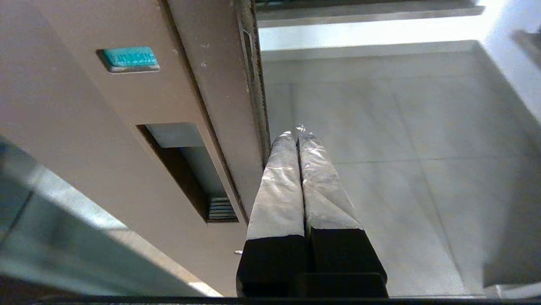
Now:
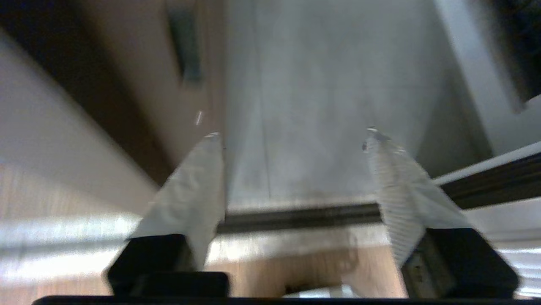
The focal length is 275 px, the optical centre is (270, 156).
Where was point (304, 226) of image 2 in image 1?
out of view
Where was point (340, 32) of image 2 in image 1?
[383, 104]
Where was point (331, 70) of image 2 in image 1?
[374, 144]
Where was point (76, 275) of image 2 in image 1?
out of view
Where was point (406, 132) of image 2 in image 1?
[479, 213]
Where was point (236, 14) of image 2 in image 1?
[274, 96]
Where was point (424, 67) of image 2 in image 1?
[493, 134]
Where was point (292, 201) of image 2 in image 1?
hidden
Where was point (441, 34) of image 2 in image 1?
[509, 95]
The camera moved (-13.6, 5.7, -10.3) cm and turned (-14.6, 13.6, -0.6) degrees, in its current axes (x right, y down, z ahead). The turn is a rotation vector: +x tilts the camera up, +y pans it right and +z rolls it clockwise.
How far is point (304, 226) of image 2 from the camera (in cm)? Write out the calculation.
In image 1: out of view, so can't triangulate
Estimated depth: about 116.4 cm
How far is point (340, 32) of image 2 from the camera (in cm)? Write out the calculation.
In image 1: (383, 104)
Lens distortion: small
Without the rotation = (383, 104) rotated by (14.6, -13.6, 0.6) degrees = (319, 33)
Parallax in x = 319 - 340 = -21 px
Pixels from centre = 319 - 270 = 49 px
Depth = (focal length * move right - pixels from centre * move ahead) / parallax = (275 * (-13.6) - 49 * (-10.3)) / (-21) = (-3740 - (-504.7)) / (-21) = -3235.3 / (-21) = 154.1 cm
